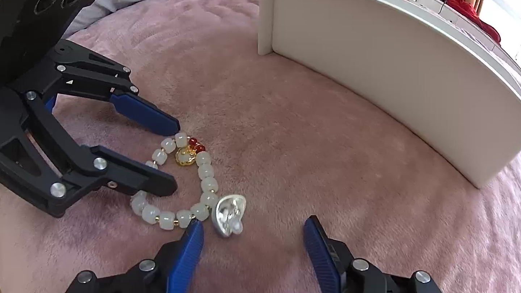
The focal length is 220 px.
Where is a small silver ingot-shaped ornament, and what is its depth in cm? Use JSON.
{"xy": [227, 213], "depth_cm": 11.9}
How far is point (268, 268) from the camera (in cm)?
10.4
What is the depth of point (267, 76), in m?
0.197
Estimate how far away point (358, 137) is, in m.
0.155
